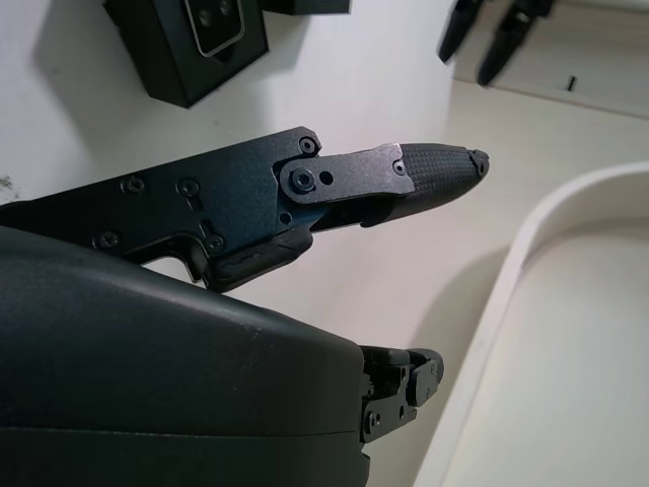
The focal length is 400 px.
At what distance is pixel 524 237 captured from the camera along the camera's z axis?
33.65 inches

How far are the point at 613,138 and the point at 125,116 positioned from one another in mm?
1461

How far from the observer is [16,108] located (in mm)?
202

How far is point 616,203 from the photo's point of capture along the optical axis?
3.430 feet

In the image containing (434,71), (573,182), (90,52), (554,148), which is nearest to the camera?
(90,52)

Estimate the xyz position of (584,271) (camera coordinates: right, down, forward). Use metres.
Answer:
(0.624, 0.067, 0.980)

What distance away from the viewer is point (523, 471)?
28.12 inches

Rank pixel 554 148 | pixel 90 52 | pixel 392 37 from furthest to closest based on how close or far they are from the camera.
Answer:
pixel 554 148 → pixel 392 37 → pixel 90 52

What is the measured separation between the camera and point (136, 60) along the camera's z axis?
0.24 m

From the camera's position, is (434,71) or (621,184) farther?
(621,184)

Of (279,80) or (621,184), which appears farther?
(621,184)

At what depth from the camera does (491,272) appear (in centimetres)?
102.6

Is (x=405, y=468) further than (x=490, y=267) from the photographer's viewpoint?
No

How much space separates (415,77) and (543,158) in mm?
764

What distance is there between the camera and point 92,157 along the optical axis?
24.6cm

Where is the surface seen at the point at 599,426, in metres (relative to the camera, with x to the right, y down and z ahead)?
(0.504, 0.344, 0.745)

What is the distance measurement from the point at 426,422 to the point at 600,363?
383 mm

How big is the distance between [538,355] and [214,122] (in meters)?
0.83

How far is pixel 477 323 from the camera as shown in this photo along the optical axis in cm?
95.3

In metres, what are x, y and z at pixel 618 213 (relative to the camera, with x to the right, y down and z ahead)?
(0.773, -0.084, 1.070)

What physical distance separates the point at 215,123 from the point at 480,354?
60.6cm

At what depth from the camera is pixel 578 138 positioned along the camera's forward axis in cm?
127.2

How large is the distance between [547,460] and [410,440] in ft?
0.82
